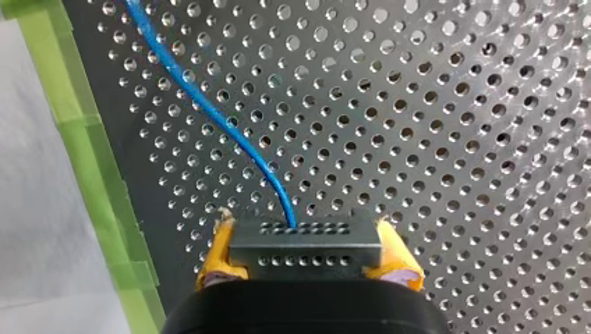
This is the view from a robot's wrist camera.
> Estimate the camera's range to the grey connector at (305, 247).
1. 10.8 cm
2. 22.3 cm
1.
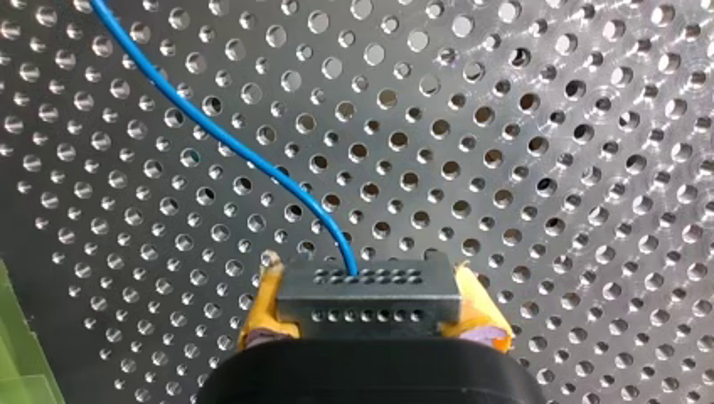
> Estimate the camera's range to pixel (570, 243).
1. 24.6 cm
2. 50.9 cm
1.
